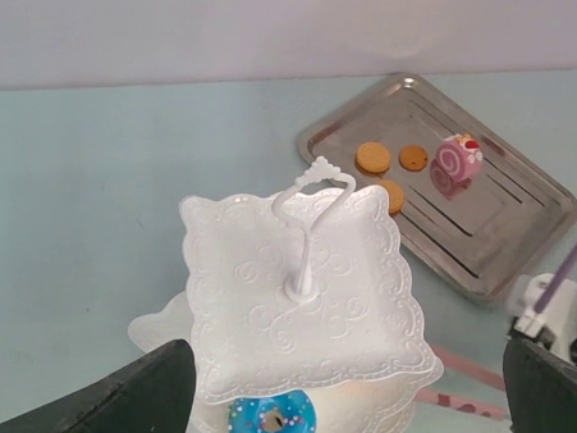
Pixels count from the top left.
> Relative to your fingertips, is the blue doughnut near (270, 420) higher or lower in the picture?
The blue doughnut near (270, 420) is lower in the picture.
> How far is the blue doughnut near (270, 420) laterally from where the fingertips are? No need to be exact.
I need to move sideways to line up with the blue doughnut near (270, 420), and the move is 60 mm to the left.
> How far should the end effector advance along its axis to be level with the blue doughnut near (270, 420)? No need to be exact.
Only counting the approach direction, the blue doughnut near (270, 420) is forward of the fingertip plane by 108 mm.
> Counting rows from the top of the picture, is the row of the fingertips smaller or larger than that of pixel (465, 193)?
The row number is larger for the fingertips.
